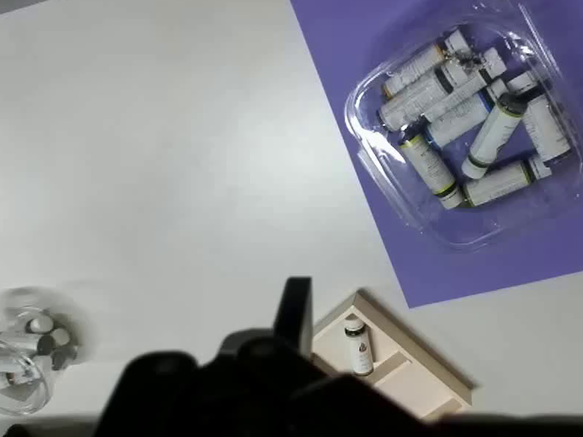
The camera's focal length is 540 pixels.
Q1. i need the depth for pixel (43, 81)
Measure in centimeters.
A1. Maybe 56.3 centimeters.

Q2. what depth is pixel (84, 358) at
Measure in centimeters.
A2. 71.8 centimeters, roughly.

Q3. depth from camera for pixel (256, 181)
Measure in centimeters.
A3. It's roughly 54.9 centimeters from the lens.

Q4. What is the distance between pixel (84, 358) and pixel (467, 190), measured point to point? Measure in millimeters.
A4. Straight line: 526 millimeters.

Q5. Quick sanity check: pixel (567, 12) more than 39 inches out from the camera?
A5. No

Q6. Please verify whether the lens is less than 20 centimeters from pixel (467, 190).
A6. No

